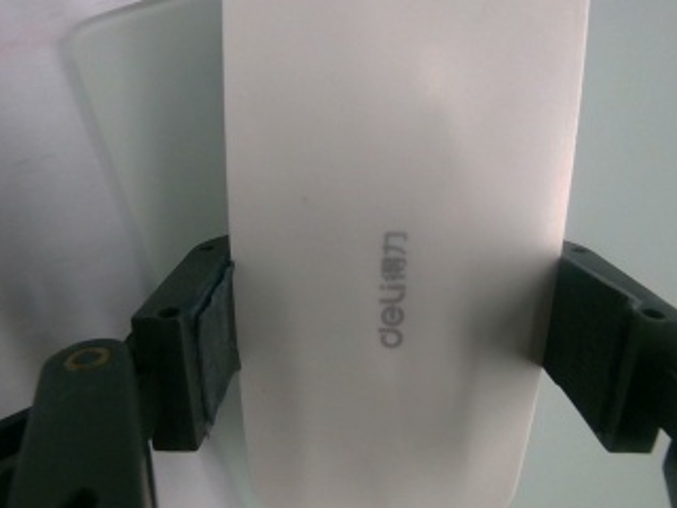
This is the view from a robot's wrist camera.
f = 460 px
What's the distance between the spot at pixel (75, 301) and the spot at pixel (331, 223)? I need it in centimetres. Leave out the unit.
6.6
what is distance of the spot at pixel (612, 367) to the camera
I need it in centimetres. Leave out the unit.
7.2
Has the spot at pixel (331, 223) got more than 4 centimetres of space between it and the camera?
Yes.
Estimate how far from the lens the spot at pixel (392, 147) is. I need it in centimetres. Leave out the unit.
7.9
